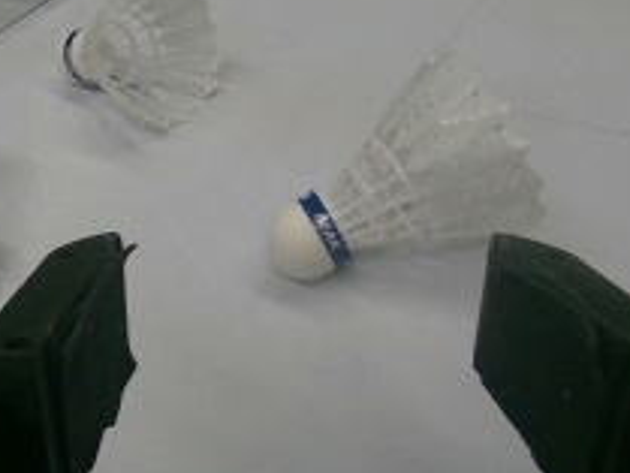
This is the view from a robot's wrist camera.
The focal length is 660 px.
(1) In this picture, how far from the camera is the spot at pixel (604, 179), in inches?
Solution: About 9.6 inches.
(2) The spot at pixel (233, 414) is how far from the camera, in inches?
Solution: Close to 7.3 inches.
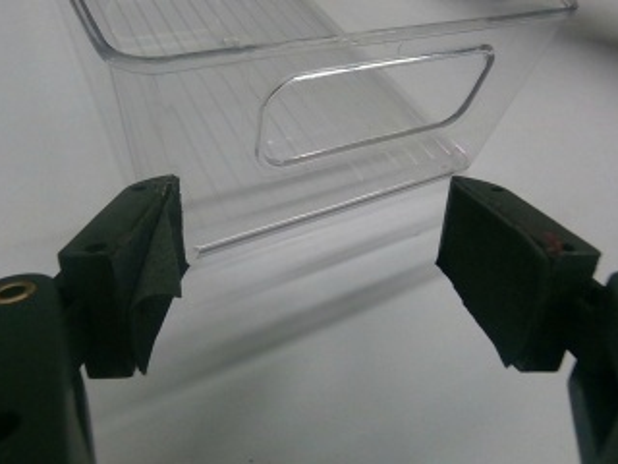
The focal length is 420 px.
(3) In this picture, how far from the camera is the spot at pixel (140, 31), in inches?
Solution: About 9.1 inches.
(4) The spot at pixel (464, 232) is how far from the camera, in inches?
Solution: Close to 3.9 inches.
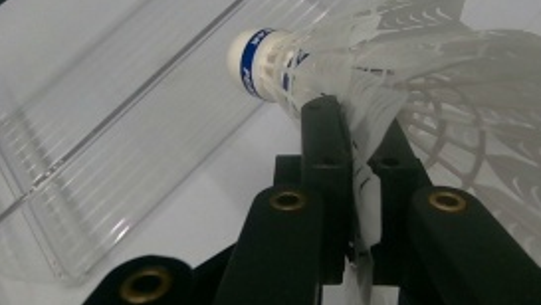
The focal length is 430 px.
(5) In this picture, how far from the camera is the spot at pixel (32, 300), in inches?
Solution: About 10.3 inches.
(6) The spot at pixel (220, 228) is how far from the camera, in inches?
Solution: Close to 9.4 inches.
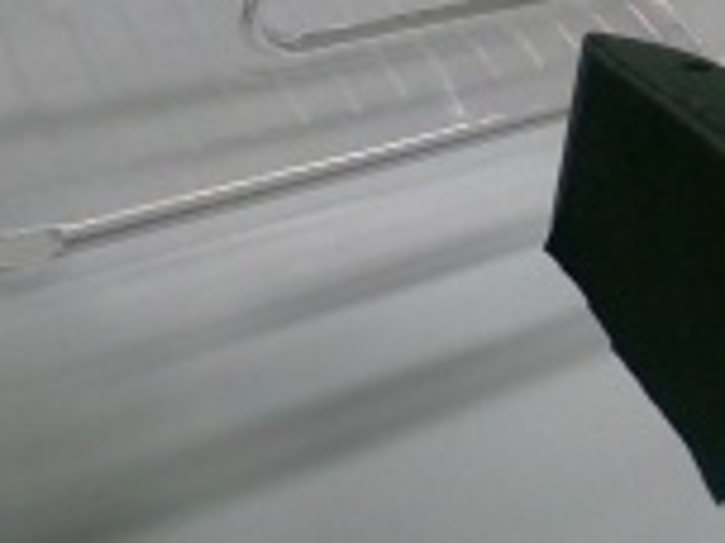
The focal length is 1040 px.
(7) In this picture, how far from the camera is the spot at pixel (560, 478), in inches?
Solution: About 6.3 inches.
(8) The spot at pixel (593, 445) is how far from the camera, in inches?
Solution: Close to 6.4 inches.
